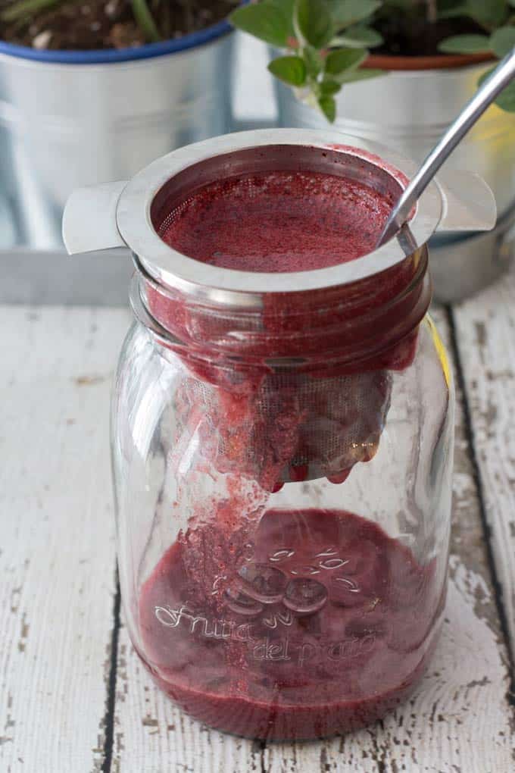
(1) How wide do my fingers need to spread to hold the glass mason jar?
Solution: Approximately 11 cm.
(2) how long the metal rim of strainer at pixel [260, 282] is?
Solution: Approximately 9 cm.
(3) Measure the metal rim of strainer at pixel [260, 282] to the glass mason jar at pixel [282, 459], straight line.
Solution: Approximately 6 cm.
